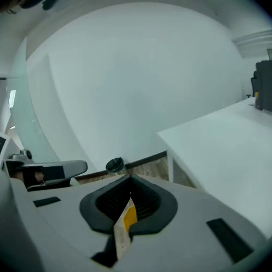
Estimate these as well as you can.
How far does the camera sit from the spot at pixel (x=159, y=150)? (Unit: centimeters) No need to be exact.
120 centimeters.

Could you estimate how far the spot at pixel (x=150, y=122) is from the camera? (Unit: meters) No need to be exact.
1.02 meters.

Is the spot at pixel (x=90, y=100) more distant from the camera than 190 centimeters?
No.

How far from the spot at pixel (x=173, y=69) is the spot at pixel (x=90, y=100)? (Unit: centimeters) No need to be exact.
110 centimeters.

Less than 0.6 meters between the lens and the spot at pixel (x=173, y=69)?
No.

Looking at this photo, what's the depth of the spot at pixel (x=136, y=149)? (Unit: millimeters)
1135 millimeters.

